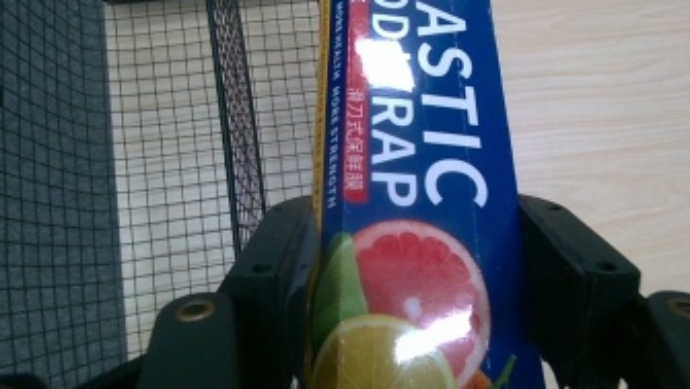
| viewer distance to pixel (x=141, y=291) | 36.7 centimeters |
| camera proximity pixel (x=345, y=44) vs pixel (x=548, y=138) | pixel (x=345, y=44) |
| pixel (x=235, y=19) observed depth | 37.8 centimeters |
